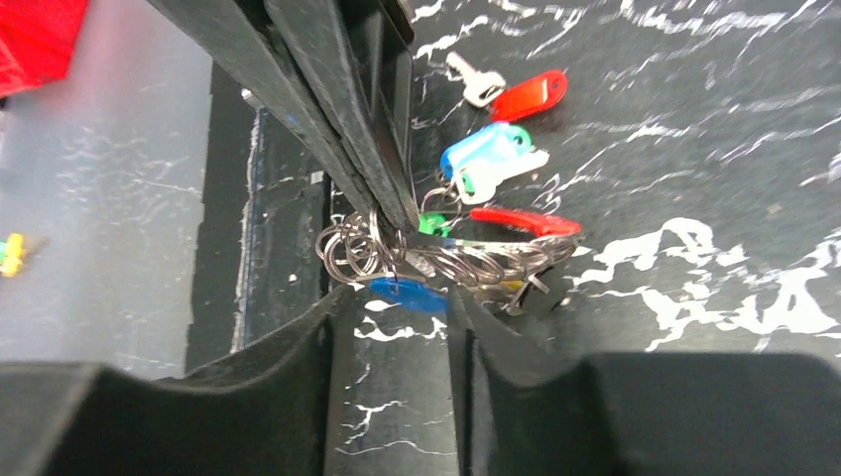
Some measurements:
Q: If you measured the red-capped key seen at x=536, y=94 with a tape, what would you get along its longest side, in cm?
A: 5
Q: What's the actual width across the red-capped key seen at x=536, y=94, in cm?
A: 2
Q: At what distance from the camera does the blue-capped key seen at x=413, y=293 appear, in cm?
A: 16
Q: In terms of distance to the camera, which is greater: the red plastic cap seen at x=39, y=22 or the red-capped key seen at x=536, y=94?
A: red plastic cap
